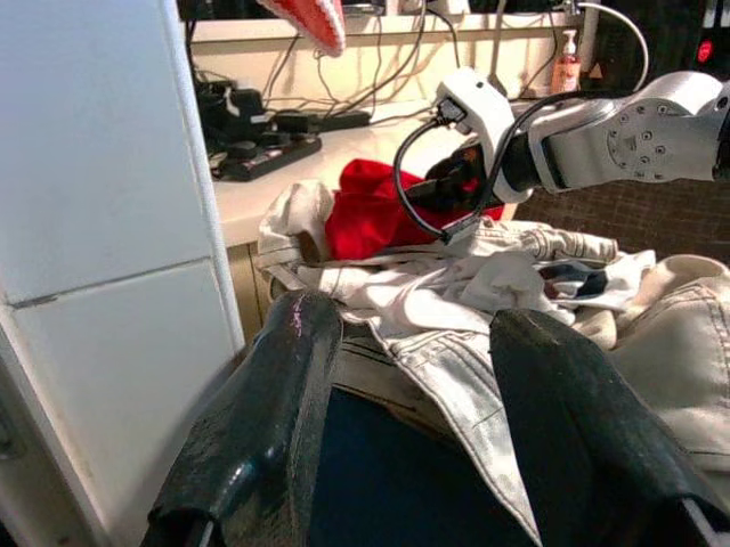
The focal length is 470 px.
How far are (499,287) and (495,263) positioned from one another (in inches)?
0.70

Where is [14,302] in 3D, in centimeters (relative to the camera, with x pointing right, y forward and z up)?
(-17.6, 23.0, -1.5)

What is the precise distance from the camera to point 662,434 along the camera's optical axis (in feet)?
0.20

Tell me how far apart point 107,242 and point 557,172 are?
295 mm

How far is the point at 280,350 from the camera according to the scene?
0.07 meters

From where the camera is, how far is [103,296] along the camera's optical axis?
248 mm

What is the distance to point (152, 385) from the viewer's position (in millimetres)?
279

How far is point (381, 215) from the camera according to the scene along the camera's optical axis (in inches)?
16.66

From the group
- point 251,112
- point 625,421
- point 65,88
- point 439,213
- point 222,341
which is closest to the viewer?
point 625,421

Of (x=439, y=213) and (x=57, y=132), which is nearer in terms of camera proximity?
(x=57, y=132)

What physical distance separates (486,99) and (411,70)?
72.7 cm

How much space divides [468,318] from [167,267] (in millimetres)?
187

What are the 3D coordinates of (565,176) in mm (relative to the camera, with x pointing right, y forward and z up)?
(142, 336, 70)

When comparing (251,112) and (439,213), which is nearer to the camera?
(439,213)

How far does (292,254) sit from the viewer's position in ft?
1.47

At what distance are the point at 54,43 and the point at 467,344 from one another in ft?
0.80

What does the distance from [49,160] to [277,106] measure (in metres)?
0.79

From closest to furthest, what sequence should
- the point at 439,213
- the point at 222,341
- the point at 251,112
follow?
the point at 222,341, the point at 439,213, the point at 251,112

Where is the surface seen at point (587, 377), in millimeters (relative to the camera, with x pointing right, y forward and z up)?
(32, 68, -16)

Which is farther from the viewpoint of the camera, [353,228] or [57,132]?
[353,228]

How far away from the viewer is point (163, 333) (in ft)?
0.89

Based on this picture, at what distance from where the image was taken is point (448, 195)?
390 mm

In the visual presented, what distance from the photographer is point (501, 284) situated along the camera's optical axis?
332 mm
